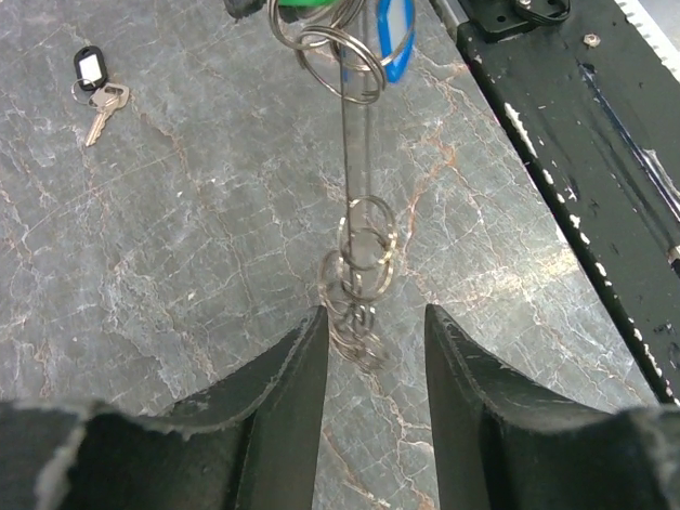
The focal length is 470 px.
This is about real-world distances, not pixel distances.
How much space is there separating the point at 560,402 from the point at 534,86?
0.290 m

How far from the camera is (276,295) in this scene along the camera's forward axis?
0.286 m

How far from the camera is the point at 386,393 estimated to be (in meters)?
0.256

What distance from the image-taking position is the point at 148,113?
351mm

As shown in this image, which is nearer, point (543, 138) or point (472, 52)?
point (543, 138)

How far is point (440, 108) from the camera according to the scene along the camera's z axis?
0.315 meters

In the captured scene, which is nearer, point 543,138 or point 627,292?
point 627,292

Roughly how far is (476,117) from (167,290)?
0.751 feet

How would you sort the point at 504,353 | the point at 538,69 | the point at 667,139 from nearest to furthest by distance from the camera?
the point at 504,353 → the point at 667,139 → the point at 538,69

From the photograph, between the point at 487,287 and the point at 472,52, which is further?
the point at 472,52

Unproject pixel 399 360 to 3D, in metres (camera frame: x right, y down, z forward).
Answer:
(0.034, 0.059, 0.261)

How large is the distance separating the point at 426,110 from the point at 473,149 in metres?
0.044

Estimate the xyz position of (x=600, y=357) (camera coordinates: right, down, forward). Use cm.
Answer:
(14.3, 5.6, 24.4)

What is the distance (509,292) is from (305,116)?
0.182m

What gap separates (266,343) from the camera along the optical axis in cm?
27.6

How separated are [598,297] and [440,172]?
0.121 m

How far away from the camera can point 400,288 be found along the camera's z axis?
0.903 feet

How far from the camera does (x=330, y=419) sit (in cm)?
25.5

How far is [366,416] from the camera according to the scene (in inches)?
9.96

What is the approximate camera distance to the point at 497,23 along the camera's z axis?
12.77 inches

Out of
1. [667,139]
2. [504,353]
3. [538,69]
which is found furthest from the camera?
[538,69]

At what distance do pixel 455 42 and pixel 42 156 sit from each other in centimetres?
31.0

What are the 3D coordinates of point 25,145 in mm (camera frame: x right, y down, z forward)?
(-225, -79, 356)
